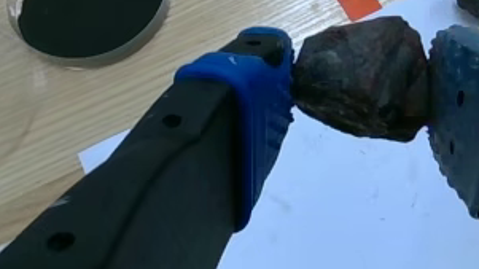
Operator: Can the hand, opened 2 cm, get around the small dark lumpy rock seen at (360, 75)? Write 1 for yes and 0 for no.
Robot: 0
